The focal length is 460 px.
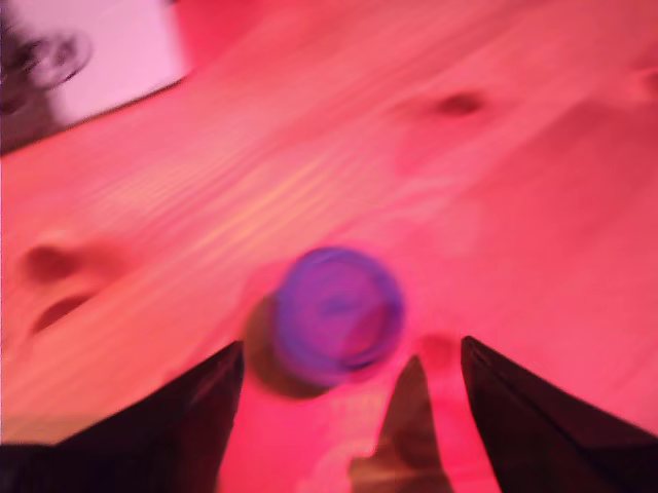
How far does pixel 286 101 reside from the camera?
18.6cm

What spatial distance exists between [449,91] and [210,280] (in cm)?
12.8

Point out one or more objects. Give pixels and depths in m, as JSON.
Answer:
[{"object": "blue capsule", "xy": [337, 316], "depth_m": 0.113}]

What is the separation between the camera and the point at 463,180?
0.183 m

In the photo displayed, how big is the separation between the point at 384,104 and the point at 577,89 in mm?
91

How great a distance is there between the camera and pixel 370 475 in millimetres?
139

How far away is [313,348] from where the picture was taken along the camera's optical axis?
0.360 feet

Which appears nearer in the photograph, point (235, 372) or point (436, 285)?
point (235, 372)

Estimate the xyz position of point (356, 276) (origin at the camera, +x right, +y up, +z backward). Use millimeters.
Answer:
(6, -7, -117)

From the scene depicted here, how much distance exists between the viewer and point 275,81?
0.188 meters

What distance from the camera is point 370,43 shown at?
0.203 m

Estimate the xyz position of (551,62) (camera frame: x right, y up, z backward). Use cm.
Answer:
(10.1, 8.6, -21.4)

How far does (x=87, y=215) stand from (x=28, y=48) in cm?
5.2

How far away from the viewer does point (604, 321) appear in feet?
0.553

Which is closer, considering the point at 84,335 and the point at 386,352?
the point at 386,352

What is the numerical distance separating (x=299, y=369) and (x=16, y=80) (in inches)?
4.75

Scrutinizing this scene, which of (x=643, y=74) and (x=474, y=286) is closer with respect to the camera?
(x=474, y=286)

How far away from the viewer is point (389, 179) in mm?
179
